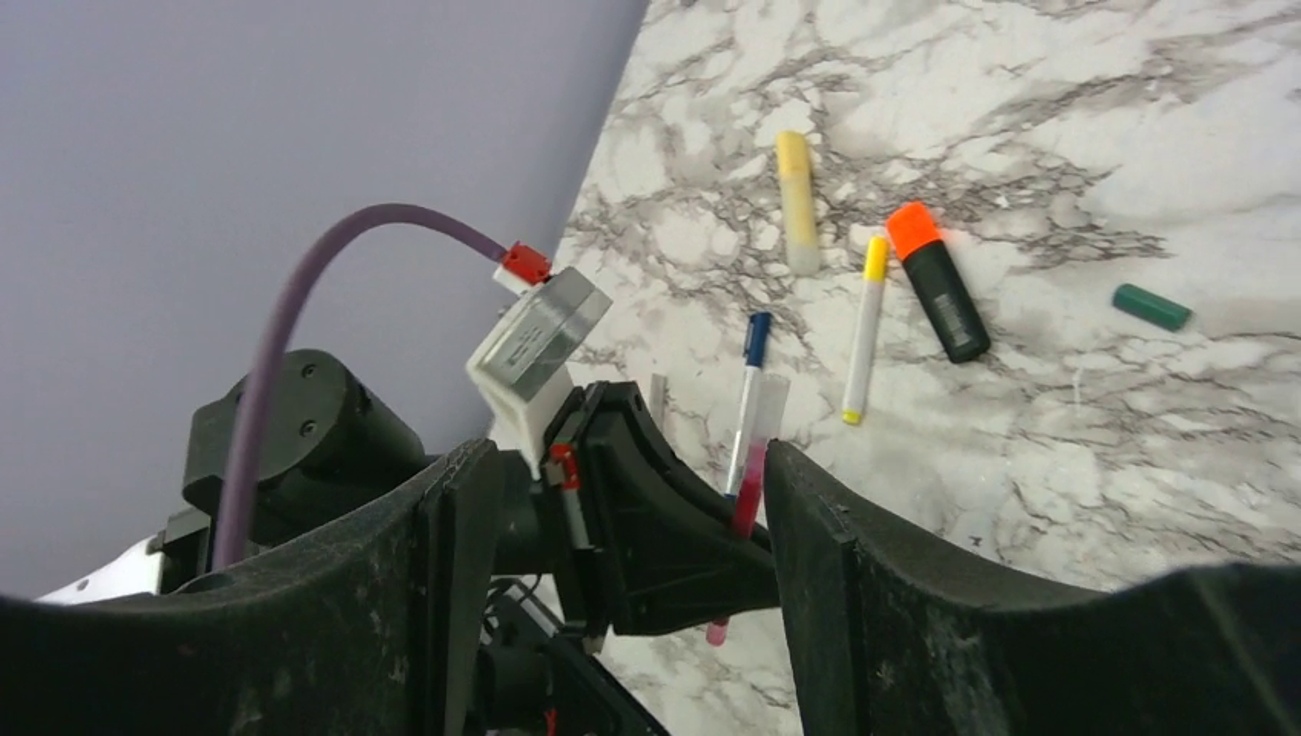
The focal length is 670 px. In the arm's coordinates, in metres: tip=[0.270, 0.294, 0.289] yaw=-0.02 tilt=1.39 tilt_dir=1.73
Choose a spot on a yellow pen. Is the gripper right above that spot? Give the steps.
Yellow pen: at (873, 264)
Spot straight below the gripper: (1042, 576)
Gap right in the image ~ -0.049 m
Gap up in the image ~ 0.197 m
Image right, in the arm's axes = (cos(yaw), sin(yaw)) = (cos(-0.02), sin(-0.02)) = (1.000, -0.020)
Image up, in the arm's axes = (-sin(yaw), cos(yaw)) = (0.020, 1.000)
Move = gap right * image right + gap up * image up = -0.049 * (1.000, -0.020) + 0.197 * (0.020, 1.000) = (-0.045, 0.198) m
New position = tip + move = (0.270, 0.294) + (-0.045, 0.198) = (0.225, 0.492) m
Length of the move = sqrt((-0.045)**2 + 0.198**2) = 0.203 m
Lined up (within 0.02 m)? 0.203 >= 0.02, so no
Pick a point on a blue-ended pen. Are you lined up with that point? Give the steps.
Blue-ended pen: at (761, 321)
Spot straight below the gripper: (1042, 576)
Gap right in the image ~ -0.141 m
Gap up in the image ~ 0.194 m
Image right, in the arm's axes = (cos(yaw), sin(yaw)) = (cos(-0.02), sin(-0.02)) = (1.000, -0.020)
Image up, in the arm's axes = (-sin(yaw), cos(yaw)) = (0.020, 1.000)
Move = gap right * image right + gap up * image up = -0.141 * (1.000, -0.020) + 0.194 * (0.020, 1.000) = (-0.137, 0.197) m
New position = tip + move = (0.270, 0.294) + (-0.137, 0.197) = (0.133, 0.491) m
Length of the move = sqrt((-0.137)**2 + 0.197**2) = 0.240 m
Lined up (within 0.02 m)? 0.240 >= 0.02, so no
